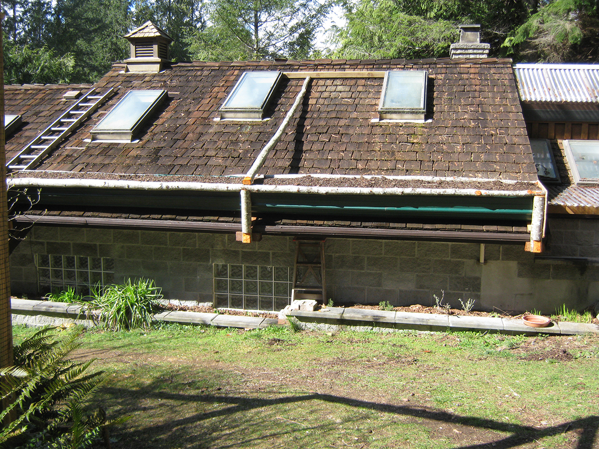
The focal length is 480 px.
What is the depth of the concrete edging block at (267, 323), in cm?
748.0
